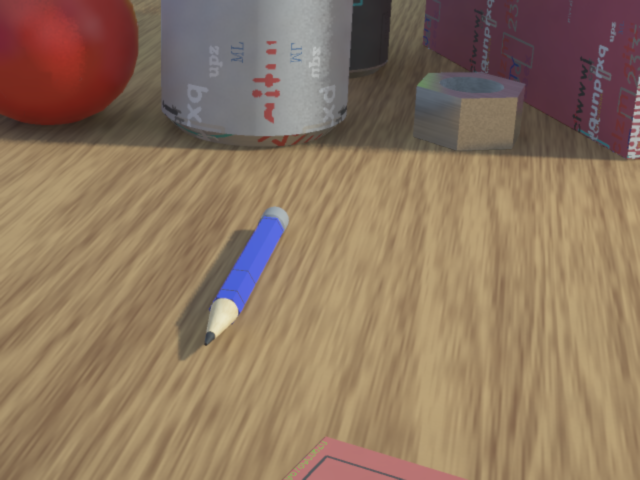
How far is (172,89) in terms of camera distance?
0.449 meters

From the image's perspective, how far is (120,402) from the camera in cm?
26.8

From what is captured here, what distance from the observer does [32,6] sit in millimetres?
423

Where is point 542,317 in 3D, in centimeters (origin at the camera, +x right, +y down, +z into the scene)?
(5.9, 2.1, 32.0)

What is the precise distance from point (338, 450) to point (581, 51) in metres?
0.314

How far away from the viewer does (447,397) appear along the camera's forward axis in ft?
0.910

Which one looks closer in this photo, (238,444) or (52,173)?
(238,444)

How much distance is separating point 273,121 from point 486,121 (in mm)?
80

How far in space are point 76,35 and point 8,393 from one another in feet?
0.625

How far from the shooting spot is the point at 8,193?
38.9cm

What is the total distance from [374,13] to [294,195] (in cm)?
16.9

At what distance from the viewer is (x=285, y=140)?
44.6 centimetres

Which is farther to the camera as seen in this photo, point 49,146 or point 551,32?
point 551,32

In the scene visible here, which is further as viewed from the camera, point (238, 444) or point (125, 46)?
point (125, 46)

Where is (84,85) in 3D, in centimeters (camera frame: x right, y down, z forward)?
(-8.5, -5.6, 43.6)

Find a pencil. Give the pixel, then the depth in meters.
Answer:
(246, 272), 0.319 meters

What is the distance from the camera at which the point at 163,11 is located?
0.447 metres

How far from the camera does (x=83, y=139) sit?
446mm
